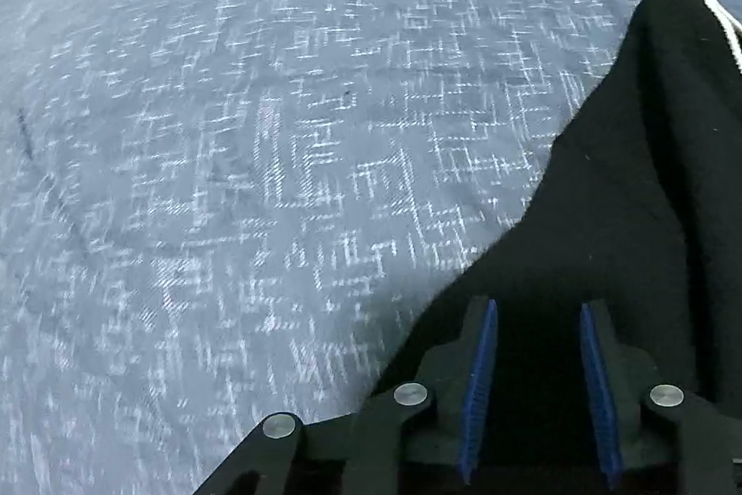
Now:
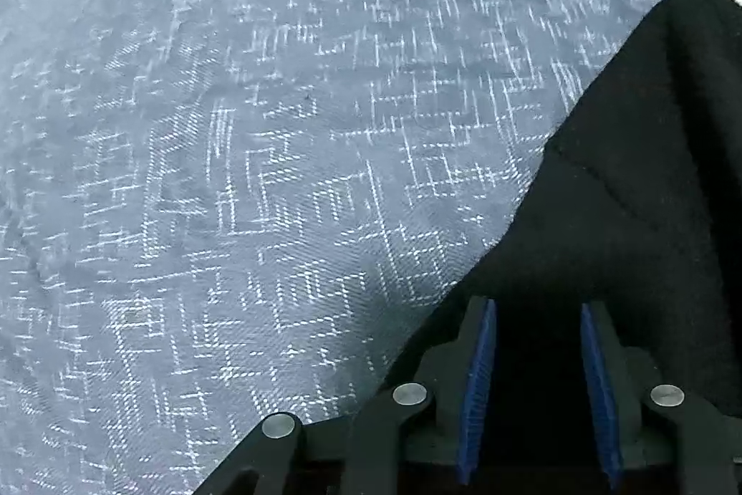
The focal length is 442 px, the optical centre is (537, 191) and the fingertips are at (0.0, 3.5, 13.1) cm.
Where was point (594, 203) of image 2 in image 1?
[592, 192]
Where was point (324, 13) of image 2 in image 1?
[361, 19]
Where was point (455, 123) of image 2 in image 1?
[476, 120]
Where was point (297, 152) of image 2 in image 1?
[338, 138]
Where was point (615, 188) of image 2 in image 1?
[611, 180]
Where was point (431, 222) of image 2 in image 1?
[454, 201]
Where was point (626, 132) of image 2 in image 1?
[622, 134]
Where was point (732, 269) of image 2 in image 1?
[697, 270]
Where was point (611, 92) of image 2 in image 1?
[608, 98]
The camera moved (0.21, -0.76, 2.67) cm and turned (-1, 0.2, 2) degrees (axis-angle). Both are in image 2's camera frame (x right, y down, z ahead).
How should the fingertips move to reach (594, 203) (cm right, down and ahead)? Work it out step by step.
In image 1: (592, 192)
Lens distortion: small
Without the rotation = (592, 192) rotated by (1, -0.2, -2) degrees = (590, 182)
Shift in y = 182 - 203 = -21 px
Pixels from centre = 182 - 191 = -9 px
Depth = (focal length × move down - pixels from centre × move ahead) / shift = (442 × (-0.76) - (-9) × 2.67) / (-21) = (-335.92 - (-24.03)) / (-21) = -311.89 / (-21) = 14.9 cm
Right of the camera = (x - centre x) × depth / focal length = (594 - 537) × 14.9 / 442 = 1.9 cm
Down from the camera = (y - centre y) × depth / focal length = (203 - 191) × 14.9 / 442 = 0.4 cm
From the fingertips = (right, down, depth) - fingertips = (1.9, 0.4, 14.9) - (0.0, 3.5, 13.1) = (1.9, -3.1, 1.8) cm
Between the fingers? no
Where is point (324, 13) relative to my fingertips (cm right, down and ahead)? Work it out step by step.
In image 1: (361, 19)
Lens distortion: too large to triangulate
Depth ≈ 16.6 cm
Right of the camera ≈ -9.3 cm
Down from the camera ≈ -7.8 cm
From the fingertips = (right, down, depth) - fingertips = (-9.3, -7.8, 16.6) - (0.0, 3.5, 13.1) = (-9.3, -11.3, 3.5) cm
Between the fingers? no
